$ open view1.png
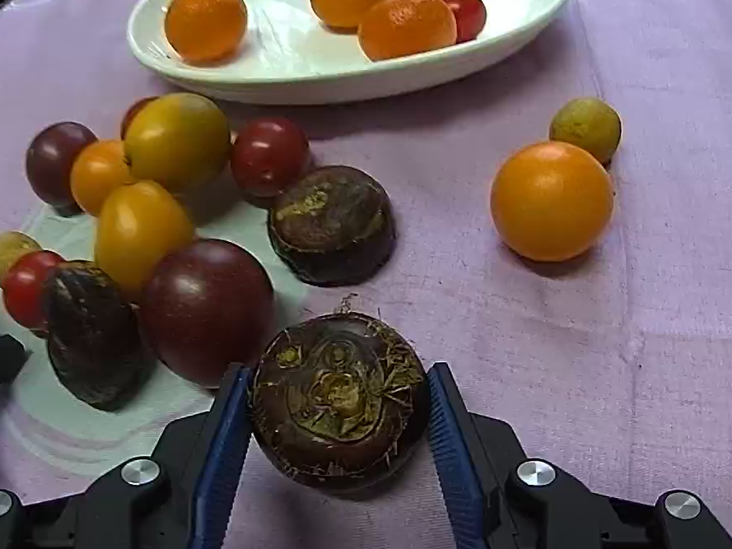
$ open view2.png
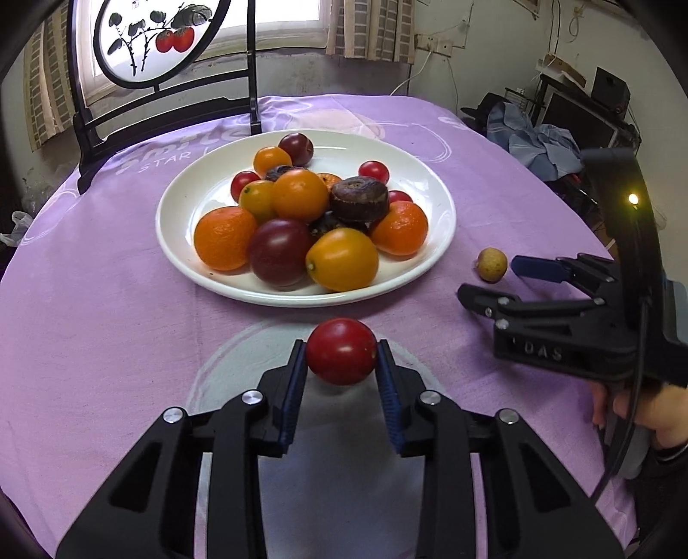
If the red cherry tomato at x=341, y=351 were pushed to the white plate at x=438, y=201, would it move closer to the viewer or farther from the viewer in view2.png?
farther
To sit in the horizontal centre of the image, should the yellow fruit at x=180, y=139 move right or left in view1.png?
right
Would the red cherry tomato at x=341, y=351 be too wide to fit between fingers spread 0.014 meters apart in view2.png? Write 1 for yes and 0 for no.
1
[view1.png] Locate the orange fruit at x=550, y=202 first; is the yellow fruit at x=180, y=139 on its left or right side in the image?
left
